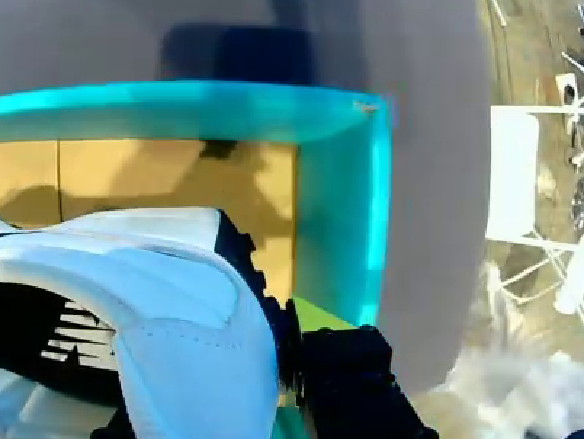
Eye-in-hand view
The distance from the camera to the surface at column 170, row 39 comes out to 0.21 metres.
From where the picture was taken, the surface at column 401, row 311 is about 0.31 metres away.
Of the surface at column 265, row 95 and the surface at column 353, row 188, the camera is closer to the surface at column 265, row 95.
The distance from the camera to the surface at column 135, row 179 is 0.23 metres.
The range from the camera to the surface at column 443, row 179 is 0.29 metres.
The surface at column 443, row 179 lies at a distance from the surface at column 401, row 311 of about 0.15 metres.
Along the camera's viewing axis, the surface at column 435, row 266 is 0.31 metres out.
The segment joining the surface at column 135, row 179 and the surface at column 170, row 39 has a length of 0.12 metres.
